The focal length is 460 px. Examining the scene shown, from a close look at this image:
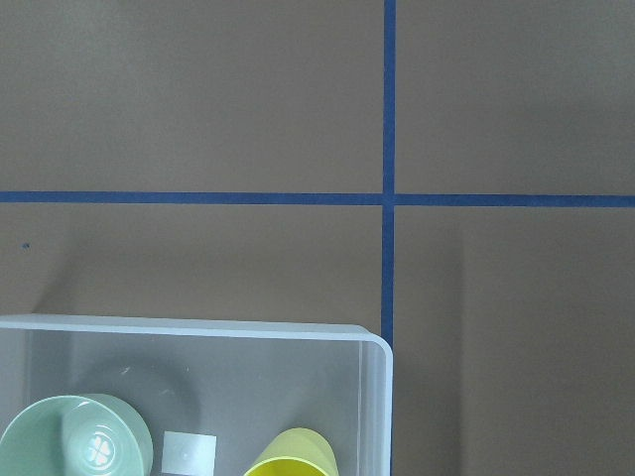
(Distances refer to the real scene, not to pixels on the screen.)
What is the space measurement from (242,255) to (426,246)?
0.510 ft

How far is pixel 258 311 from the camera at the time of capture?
0.39 metres

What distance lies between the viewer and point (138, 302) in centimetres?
40.0

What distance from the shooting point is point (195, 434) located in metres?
0.39

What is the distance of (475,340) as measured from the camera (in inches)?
14.94

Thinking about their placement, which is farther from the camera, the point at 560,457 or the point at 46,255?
the point at 46,255

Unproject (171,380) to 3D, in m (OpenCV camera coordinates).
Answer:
(-0.125, 0.119, 0.394)

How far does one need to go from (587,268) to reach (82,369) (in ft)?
1.42

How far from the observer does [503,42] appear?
387 mm

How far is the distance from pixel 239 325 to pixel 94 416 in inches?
5.98

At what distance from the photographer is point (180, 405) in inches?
15.45

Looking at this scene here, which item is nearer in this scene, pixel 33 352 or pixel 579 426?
pixel 579 426

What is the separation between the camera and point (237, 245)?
39.6 cm

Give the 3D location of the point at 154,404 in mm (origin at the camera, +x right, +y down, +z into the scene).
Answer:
(-140, 140, 394)

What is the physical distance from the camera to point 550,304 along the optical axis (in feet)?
1.24

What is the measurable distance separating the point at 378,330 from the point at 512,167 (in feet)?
0.58

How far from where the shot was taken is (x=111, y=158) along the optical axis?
0.41m

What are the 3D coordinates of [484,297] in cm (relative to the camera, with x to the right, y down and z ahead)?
(13.7, 4.6, 38.0)

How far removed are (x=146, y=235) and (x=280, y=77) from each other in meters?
0.18

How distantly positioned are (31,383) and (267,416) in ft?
0.69

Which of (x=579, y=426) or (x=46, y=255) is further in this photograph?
(x=46, y=255)
